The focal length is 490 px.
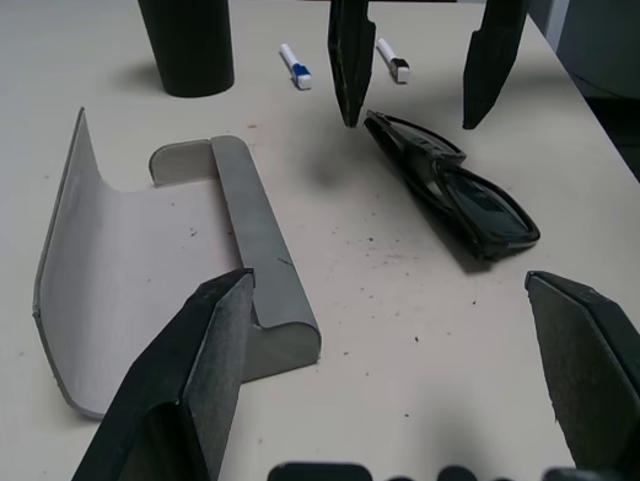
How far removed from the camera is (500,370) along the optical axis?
0.17 m

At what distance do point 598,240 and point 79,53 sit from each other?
505mm

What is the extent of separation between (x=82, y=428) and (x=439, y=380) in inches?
4.72

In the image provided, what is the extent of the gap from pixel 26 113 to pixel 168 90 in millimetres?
107

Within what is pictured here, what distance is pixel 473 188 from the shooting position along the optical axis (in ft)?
0.78

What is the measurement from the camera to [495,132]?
315 millimetres

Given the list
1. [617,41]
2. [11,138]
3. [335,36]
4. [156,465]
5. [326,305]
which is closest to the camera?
[156,465]

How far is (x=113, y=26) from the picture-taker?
575 mm

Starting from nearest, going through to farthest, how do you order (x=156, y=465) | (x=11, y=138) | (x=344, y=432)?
(x=156, y=465), (x=344, y=432), (x=11, y=138)

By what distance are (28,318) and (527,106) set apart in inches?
13.22

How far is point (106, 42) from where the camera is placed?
52.4 centimetres

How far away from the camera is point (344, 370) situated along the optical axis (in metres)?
0.17

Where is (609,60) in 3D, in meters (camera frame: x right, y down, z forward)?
(1.011, -0.626, 1.602)

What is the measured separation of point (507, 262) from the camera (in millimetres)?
212

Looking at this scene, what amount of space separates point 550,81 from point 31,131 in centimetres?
40.2

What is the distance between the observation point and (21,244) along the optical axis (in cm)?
24.4

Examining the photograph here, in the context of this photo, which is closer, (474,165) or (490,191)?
(490,191)

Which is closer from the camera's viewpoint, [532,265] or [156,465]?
[156,465]

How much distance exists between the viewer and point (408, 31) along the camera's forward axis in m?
0.52

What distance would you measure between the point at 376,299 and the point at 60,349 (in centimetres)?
11.4

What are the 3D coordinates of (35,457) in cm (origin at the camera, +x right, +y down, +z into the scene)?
(-8.9, 6.8, 15.4)

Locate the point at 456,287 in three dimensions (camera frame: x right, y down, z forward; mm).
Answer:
(58, 20, 203)

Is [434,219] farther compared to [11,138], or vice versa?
[11,138]
